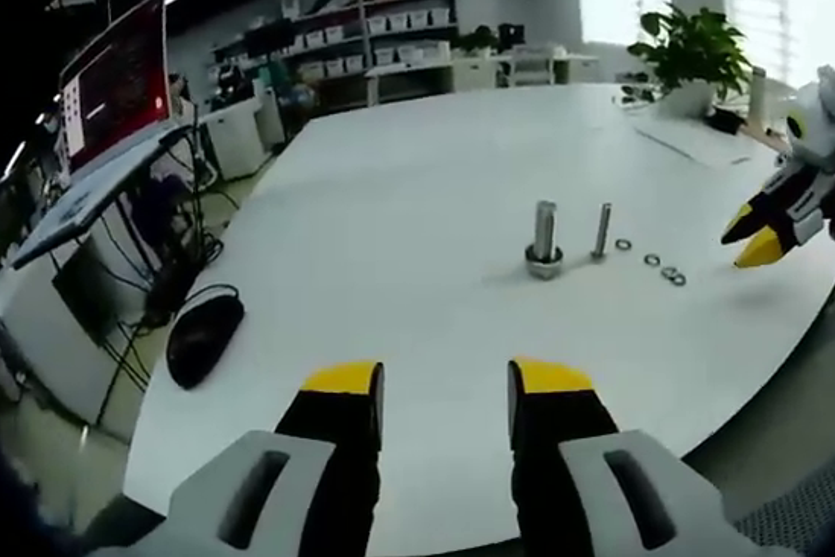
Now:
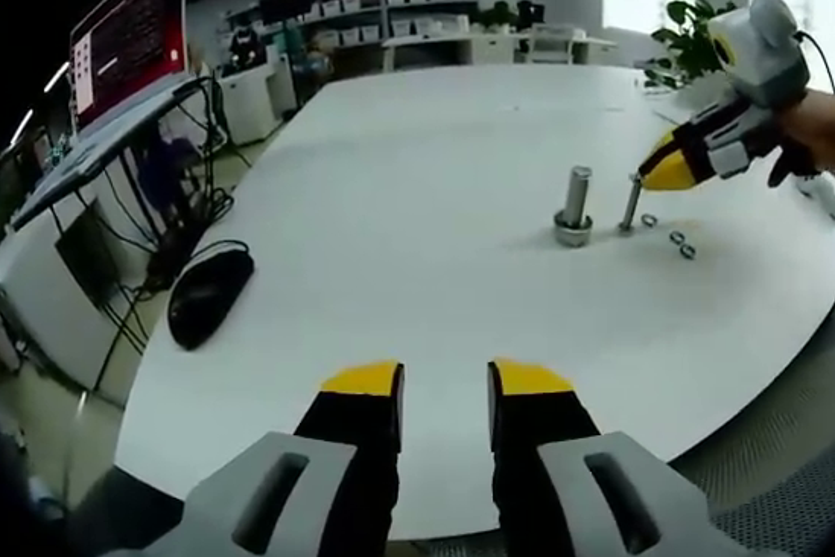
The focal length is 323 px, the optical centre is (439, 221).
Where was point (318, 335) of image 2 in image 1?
[306, 374]
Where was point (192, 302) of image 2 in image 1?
[188, 345]
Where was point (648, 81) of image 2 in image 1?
[626, 97]
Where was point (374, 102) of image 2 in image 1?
[356, 139]
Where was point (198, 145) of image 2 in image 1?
[188, 181]
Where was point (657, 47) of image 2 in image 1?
[634, 61]
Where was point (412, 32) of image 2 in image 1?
[395, 60]
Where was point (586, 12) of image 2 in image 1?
[565, 29]
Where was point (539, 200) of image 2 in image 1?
[513, 233]
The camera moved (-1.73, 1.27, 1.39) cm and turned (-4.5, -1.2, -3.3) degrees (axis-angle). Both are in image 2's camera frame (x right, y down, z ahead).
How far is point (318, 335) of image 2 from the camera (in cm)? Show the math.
Match in image 1: (306, 374)
Lens distortion: too large to triangulate
Depth ≈ 21.0 cm
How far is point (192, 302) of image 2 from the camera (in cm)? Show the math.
Match in image 1: (188, 345)
Lens distortion: too large to triangulate
Depth ≈ 20.3 cm
